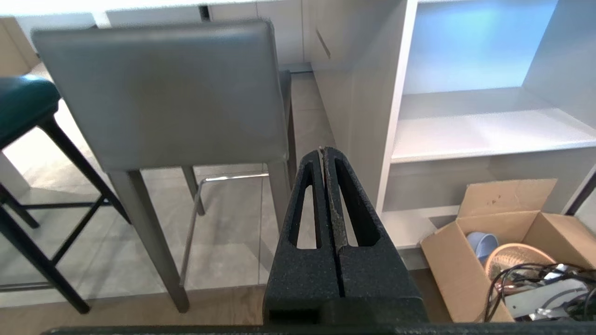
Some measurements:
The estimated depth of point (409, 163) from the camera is 1.16 m.
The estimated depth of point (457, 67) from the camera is 0.92 m.
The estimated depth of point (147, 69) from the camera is 0.48 m.
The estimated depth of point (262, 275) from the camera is 0.99 m.
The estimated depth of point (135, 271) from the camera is 1.02 m.
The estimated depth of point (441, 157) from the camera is 0.71 m.
